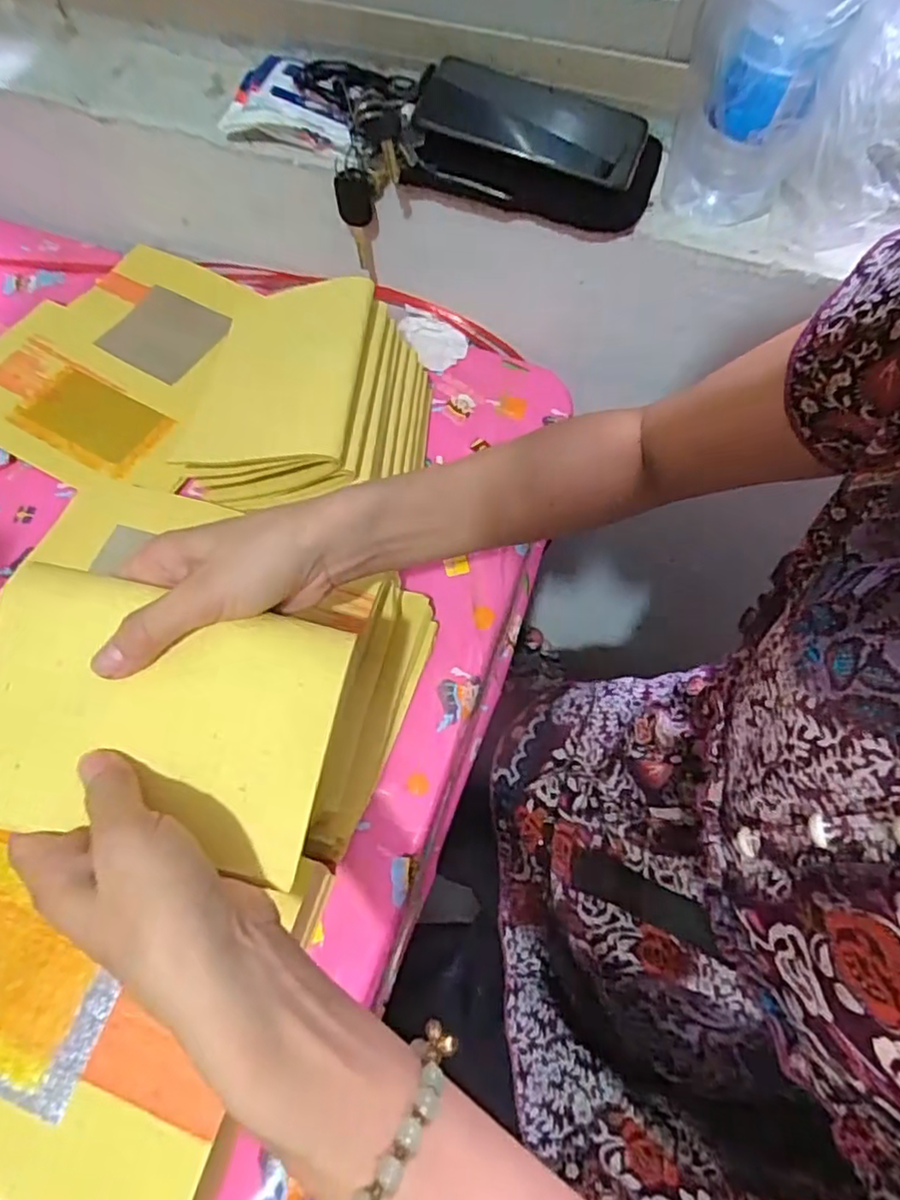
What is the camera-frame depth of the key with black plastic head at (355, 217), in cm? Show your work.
Edges: (358, 168), (373, 281)
True size parallel to the image plane ~ 10.0 cm
Size in the image = sqrt((373 - 358)**2 + (281 - 168)**2) = 114 px
Focal length ~ 640 px
Distance = focal length * true size / size in the image = 640 * 10.0 / 114 = 56.1 cm
